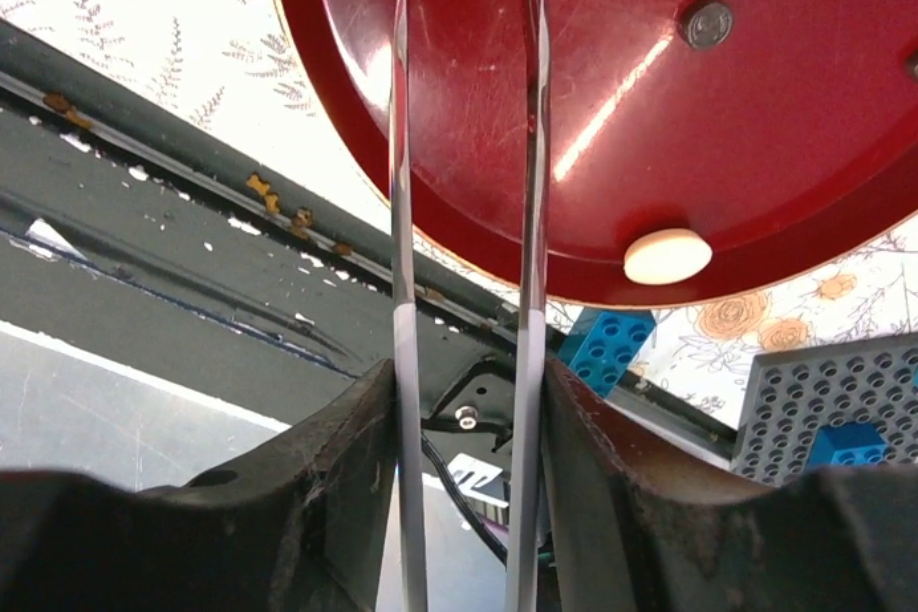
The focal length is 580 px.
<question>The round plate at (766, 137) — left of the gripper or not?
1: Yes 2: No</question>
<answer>2</answer>
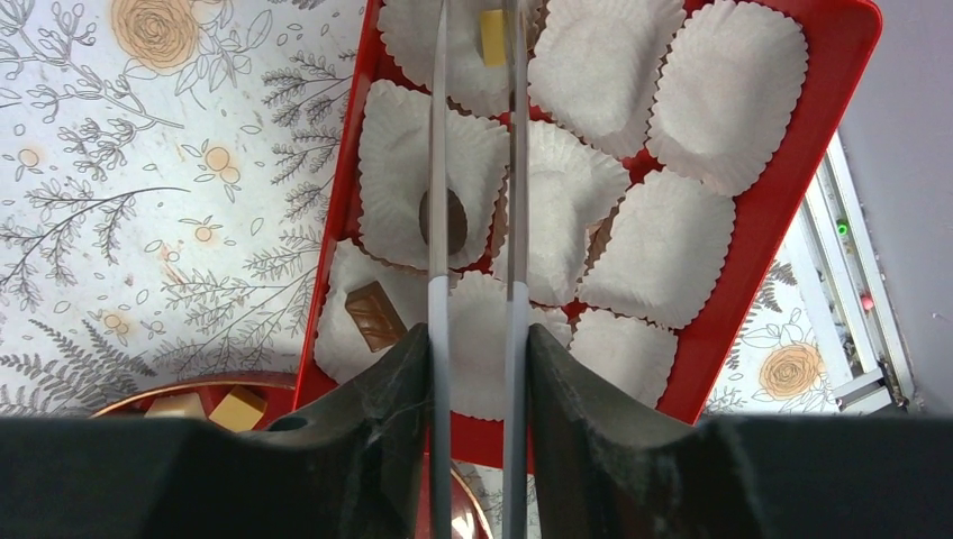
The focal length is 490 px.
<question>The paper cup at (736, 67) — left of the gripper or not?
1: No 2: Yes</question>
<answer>1</answer>
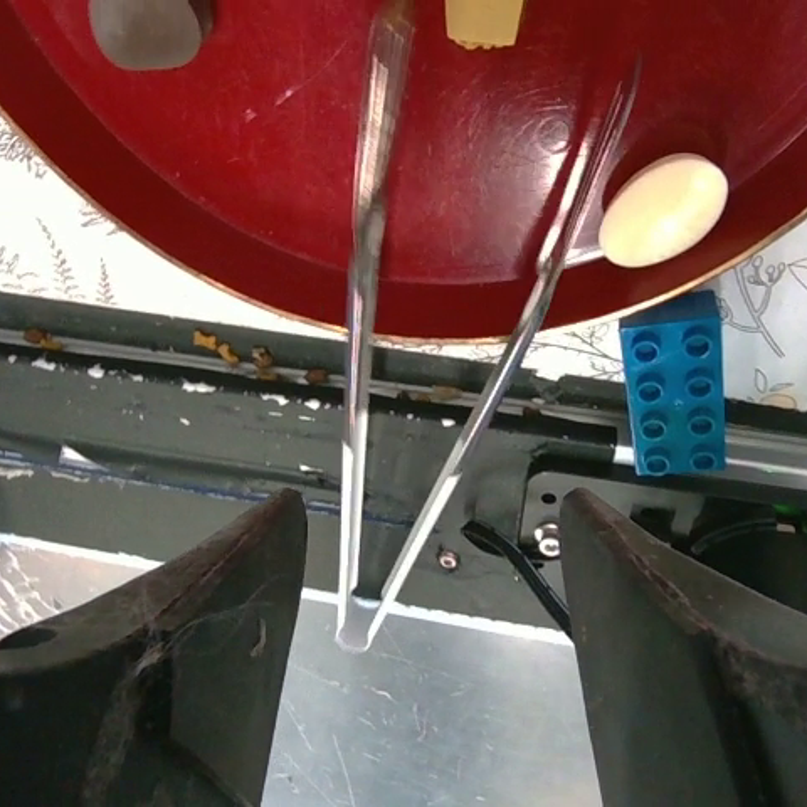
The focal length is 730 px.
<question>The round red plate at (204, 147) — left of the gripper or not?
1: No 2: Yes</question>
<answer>2</answer>
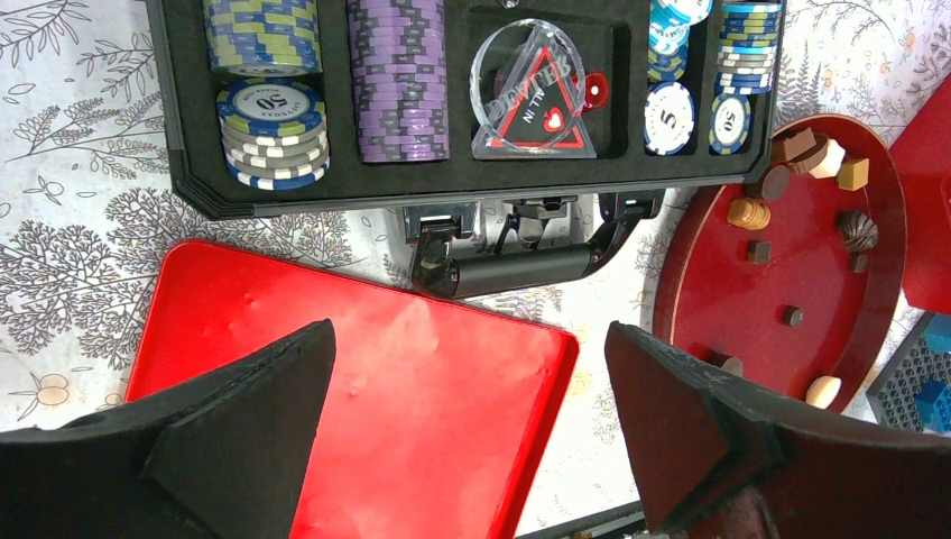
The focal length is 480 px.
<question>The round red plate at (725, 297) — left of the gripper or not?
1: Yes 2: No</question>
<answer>2</answer>
